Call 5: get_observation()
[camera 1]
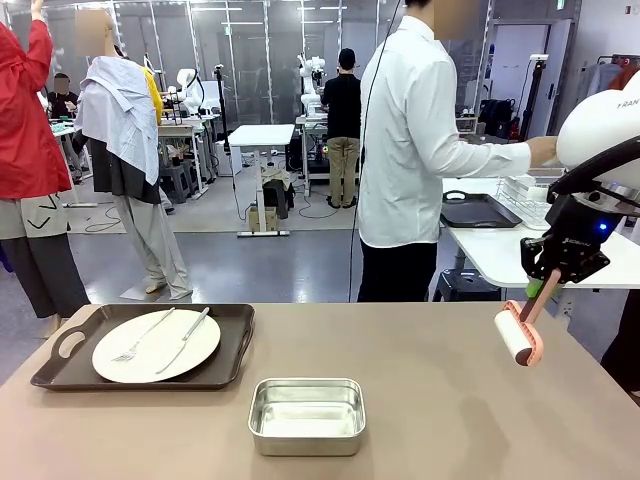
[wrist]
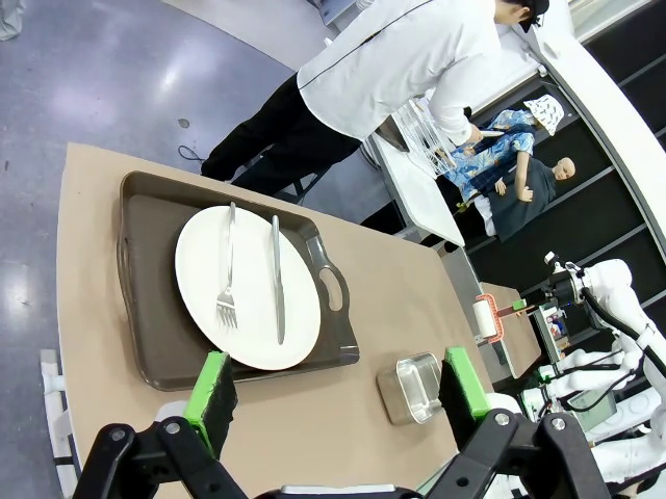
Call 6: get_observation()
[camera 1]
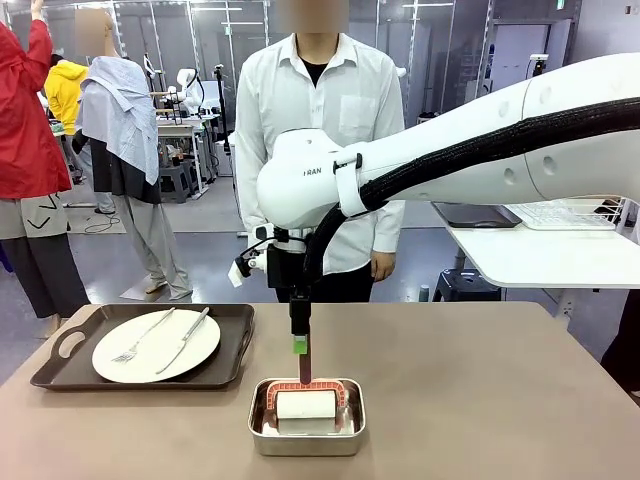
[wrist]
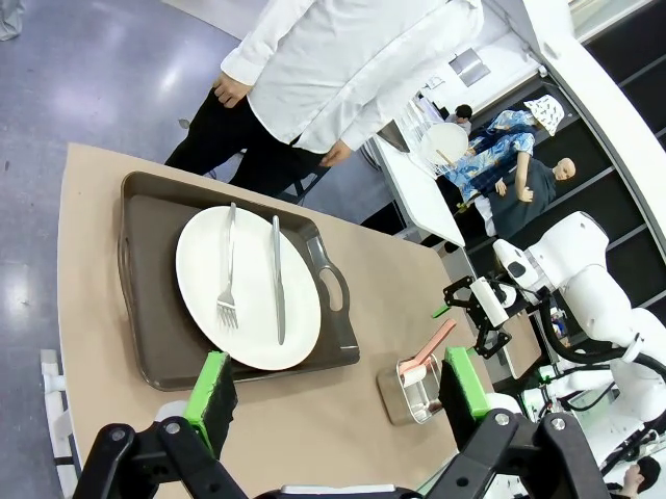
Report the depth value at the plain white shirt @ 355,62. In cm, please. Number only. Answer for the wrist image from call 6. 76.7
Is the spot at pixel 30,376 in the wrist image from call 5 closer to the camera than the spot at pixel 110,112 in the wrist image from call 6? Yes
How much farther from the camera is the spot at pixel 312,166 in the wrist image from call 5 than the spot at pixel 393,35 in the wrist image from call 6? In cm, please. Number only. 48.3
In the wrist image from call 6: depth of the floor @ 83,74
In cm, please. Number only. 130.0
